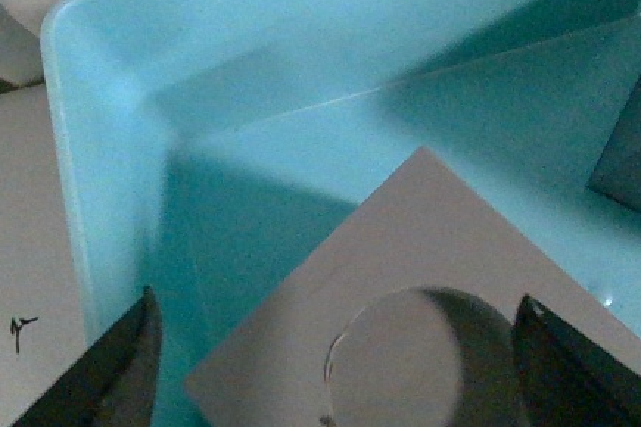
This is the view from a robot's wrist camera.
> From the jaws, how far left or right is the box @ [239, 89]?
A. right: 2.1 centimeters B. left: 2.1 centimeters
B. left: 2.1 centimeters
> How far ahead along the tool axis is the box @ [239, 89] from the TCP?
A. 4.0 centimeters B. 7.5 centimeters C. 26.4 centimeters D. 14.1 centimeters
D. 14.1 centimeters
